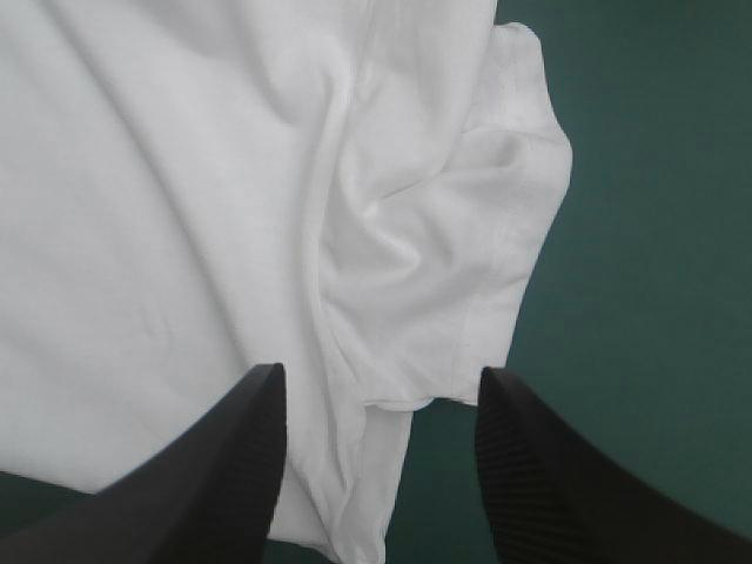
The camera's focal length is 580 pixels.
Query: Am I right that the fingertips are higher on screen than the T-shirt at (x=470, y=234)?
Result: No.
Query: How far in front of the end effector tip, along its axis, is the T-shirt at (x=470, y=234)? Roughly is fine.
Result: 14 centimetres forward.
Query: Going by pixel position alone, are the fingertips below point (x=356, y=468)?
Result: No.
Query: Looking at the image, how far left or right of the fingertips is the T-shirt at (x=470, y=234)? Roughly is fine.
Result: I'd say 4 centimetres to the right.
